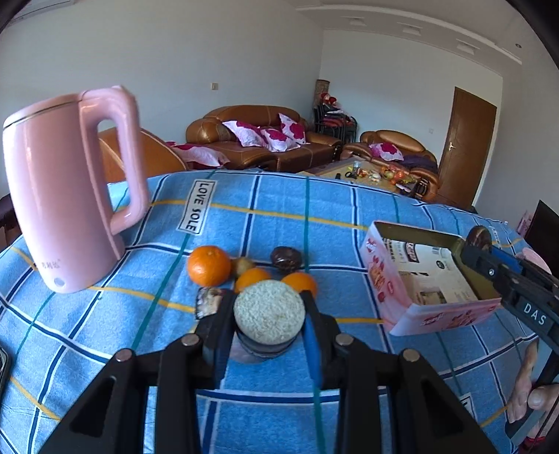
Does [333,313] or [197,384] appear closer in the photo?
[197,384]

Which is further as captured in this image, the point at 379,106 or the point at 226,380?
the point at 379,106

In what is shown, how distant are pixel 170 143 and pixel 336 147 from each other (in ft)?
8.00

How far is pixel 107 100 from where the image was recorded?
0.14 metres

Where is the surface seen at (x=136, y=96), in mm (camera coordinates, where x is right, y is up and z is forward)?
(-1296, 1244, 1530)

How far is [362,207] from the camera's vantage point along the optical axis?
1.119 ft

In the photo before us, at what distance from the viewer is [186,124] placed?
213.6 cm

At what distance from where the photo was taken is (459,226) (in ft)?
1.12

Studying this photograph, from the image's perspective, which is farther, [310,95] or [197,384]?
[310,95]

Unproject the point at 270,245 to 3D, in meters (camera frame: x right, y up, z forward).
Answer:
(-0.012, -0.024, 0.289)

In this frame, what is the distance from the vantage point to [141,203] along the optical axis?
0.707 feet

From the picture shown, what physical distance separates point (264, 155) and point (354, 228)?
178.3 cm

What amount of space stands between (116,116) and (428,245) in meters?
0.46

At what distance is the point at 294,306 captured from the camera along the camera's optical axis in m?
0.10

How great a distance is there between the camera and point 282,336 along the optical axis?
8.8 centimetres

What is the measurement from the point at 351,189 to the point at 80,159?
374 mm

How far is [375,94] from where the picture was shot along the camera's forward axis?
3.36 metres

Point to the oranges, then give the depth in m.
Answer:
(208, 266), 0.209 m
